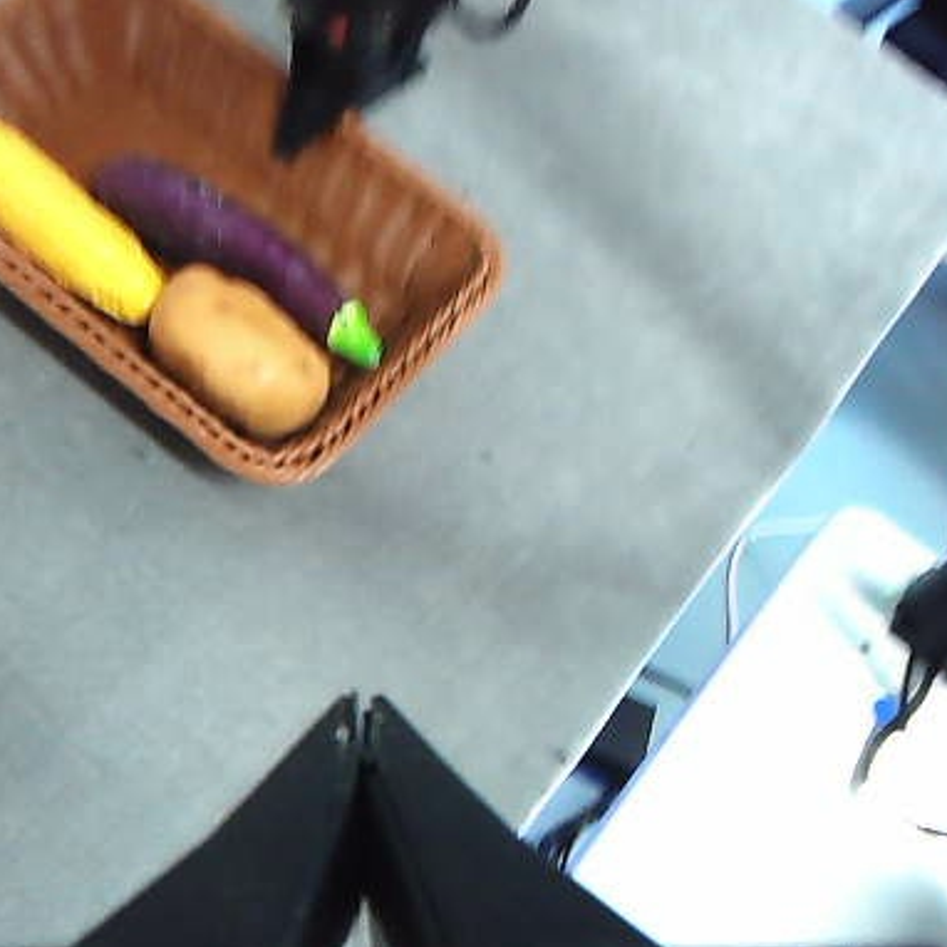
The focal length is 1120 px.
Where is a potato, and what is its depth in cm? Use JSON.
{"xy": [219, 330], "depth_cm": 53.5}
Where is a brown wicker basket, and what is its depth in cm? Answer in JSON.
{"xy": [97, 53], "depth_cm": 63.9}
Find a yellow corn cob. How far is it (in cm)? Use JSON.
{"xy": [3, 172], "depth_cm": 55.0}
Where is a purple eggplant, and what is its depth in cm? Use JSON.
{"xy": [189, 221], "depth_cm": 56.1}
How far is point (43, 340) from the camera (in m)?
0.576
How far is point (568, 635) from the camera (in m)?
0.563
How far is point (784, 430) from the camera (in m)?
0.657
